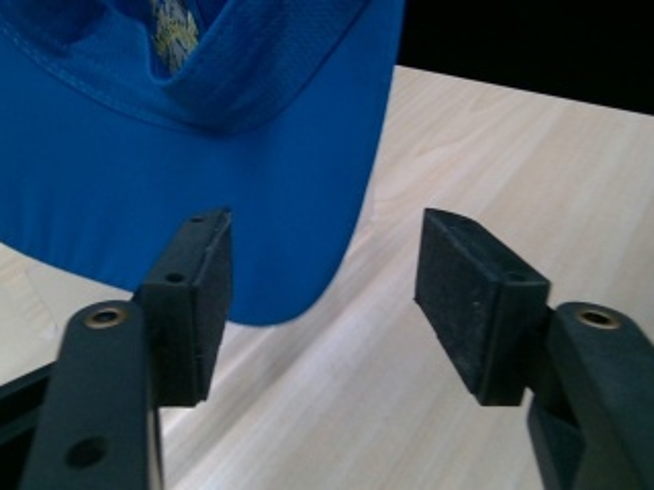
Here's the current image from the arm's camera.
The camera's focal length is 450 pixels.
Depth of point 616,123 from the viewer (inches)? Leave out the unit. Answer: 14.8
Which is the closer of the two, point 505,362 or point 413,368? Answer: point 505,362
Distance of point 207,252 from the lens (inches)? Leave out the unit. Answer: 3.4
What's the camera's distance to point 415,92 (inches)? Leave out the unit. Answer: 17.3
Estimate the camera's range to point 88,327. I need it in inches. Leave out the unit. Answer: 2.7
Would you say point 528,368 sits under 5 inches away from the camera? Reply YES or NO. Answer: YES.
